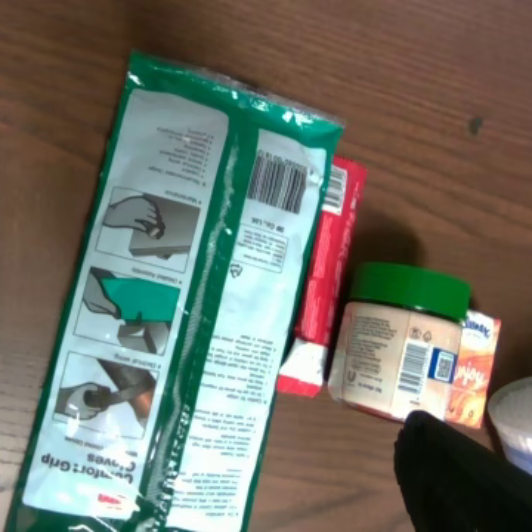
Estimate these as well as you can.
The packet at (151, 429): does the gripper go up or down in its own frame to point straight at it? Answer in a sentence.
Shift down.
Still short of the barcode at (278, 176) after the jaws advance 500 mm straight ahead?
no
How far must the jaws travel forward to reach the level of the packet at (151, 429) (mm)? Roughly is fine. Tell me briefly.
About 127 mm, forward only.
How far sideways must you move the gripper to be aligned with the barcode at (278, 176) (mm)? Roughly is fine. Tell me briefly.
50 mm to the right, roughly.
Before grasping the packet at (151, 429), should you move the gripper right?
no
